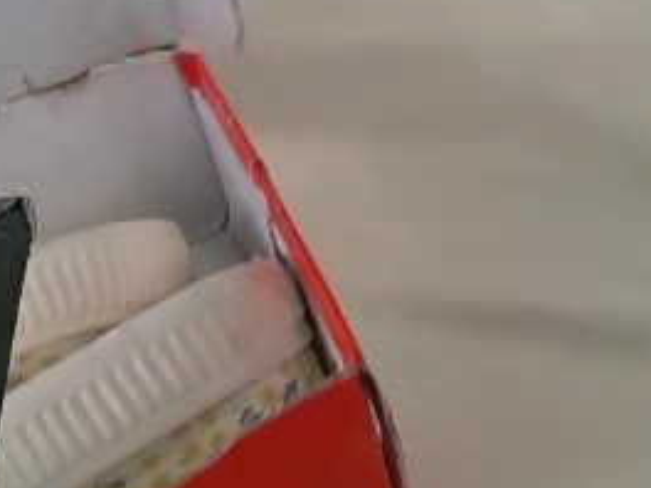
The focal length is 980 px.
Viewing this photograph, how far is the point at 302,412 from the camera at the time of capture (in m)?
0.18

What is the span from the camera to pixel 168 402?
0.23 meters

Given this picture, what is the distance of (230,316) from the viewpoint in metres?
0.24

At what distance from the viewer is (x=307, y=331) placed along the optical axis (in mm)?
241

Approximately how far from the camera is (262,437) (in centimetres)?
18.0

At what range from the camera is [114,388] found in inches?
8.95

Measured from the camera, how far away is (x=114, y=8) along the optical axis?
0.27 meters

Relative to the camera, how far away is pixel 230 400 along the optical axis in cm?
23.5

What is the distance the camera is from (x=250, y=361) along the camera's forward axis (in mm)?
236
